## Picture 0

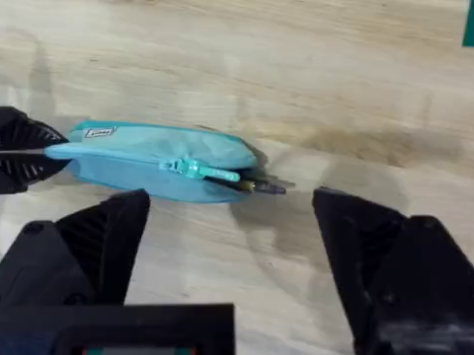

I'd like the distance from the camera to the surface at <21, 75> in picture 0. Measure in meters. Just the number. 0.482
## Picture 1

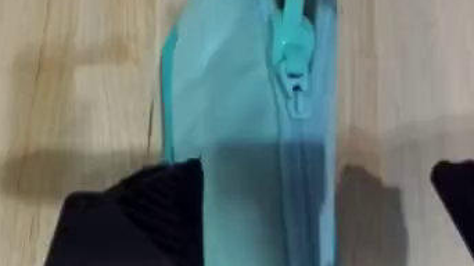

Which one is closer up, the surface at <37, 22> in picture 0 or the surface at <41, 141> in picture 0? surface at <41, 141> in picture 0
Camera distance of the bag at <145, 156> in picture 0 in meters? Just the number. 0.363
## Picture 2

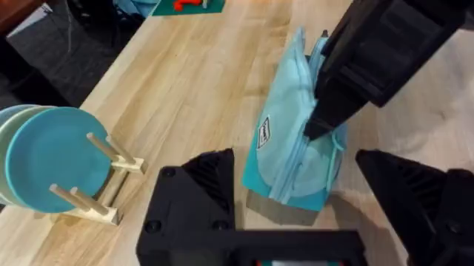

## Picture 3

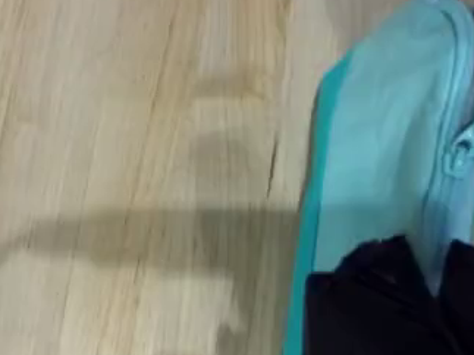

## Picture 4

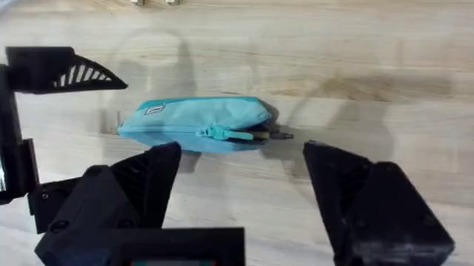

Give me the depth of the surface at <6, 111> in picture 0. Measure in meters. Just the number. 0.347
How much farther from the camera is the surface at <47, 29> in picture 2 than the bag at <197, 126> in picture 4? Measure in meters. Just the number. 2.076
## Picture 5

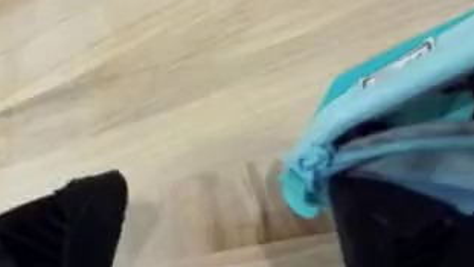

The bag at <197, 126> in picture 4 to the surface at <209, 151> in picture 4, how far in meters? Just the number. 0.045
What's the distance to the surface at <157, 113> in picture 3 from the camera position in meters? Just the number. 0.288
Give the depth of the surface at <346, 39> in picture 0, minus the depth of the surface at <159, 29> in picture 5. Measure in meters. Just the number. 0.058
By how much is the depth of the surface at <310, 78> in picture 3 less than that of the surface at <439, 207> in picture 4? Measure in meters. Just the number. 0.082
